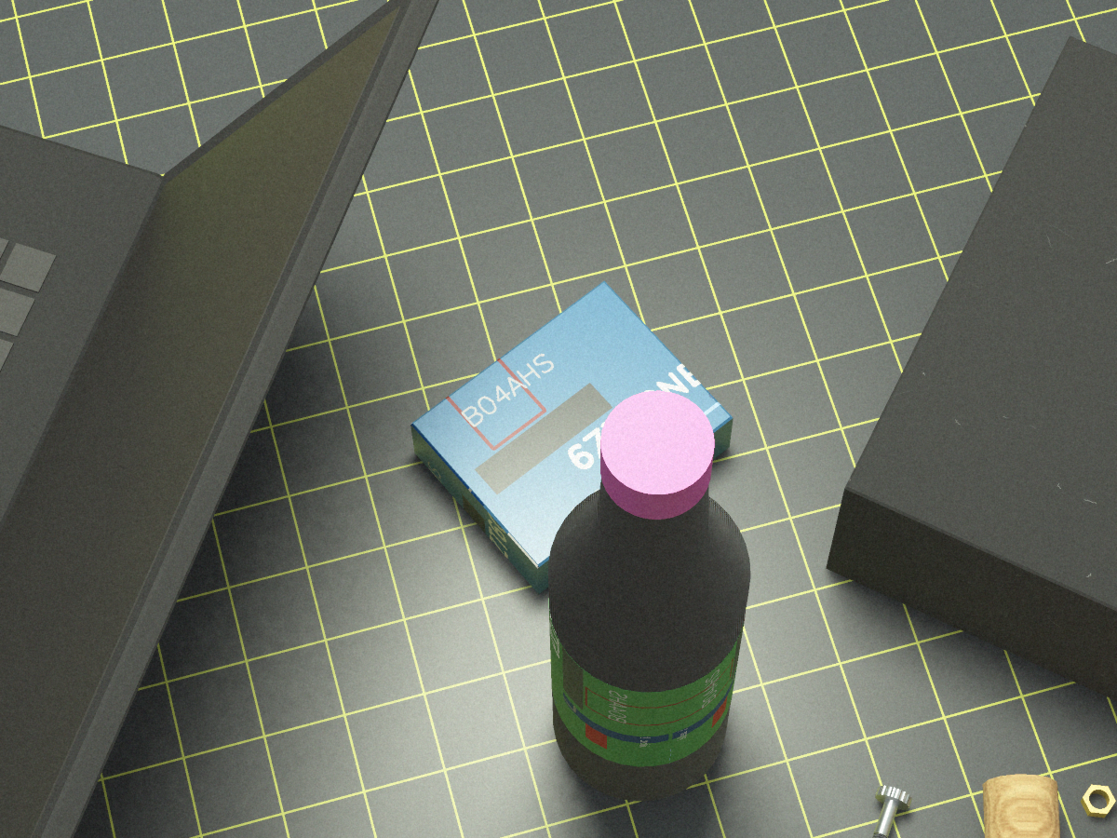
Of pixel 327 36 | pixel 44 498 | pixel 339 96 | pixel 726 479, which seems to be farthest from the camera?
pixel 327 36

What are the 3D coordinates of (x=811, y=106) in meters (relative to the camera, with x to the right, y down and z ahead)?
(0.097, -0.119, 0.997)

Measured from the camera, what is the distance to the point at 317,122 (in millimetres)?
807

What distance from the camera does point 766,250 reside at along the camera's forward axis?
971 mm

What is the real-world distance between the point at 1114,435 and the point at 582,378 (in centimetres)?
18.6

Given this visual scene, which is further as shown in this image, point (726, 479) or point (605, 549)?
point (726, 479)

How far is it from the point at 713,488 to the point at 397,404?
0.390 feet

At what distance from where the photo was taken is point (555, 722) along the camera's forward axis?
2.876ft

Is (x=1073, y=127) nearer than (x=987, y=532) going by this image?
No

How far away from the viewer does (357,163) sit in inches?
30.08

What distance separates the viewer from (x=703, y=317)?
960 millimetres

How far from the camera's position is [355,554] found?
0.922m

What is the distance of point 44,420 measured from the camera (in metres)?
0.931

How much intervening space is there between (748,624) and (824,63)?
0.761ft

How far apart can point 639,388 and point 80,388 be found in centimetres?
19.6

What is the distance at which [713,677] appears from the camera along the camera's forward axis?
789mm

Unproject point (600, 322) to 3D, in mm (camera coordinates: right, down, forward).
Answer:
(15, -34, 929)
